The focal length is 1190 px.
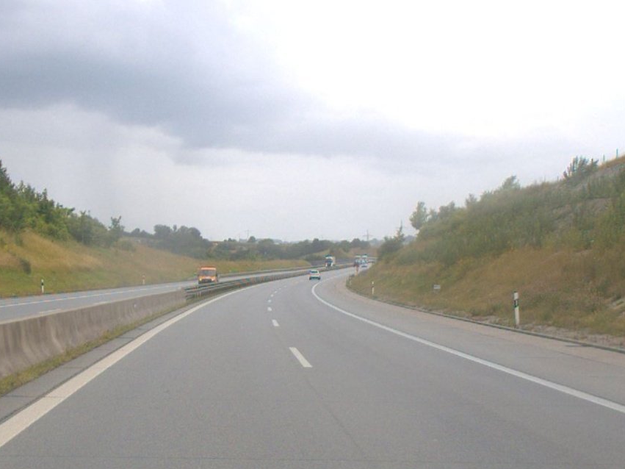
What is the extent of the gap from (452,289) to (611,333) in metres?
35.4

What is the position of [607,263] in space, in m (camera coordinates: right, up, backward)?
(10.40, -0.99, -42.55)

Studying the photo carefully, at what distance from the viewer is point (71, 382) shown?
17.0 m

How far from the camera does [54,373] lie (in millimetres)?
18639

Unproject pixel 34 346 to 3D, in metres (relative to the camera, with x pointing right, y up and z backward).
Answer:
(-4.78, -1.83, -20.07)

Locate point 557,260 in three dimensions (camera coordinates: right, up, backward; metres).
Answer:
(10.93, -1.14, -53.71)

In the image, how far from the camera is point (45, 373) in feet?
60.3

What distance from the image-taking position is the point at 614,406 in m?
15.3

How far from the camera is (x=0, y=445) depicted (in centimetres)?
1061

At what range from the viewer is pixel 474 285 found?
205ft

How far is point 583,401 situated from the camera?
15852mm

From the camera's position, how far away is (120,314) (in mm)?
34789

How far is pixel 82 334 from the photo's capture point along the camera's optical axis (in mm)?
26030
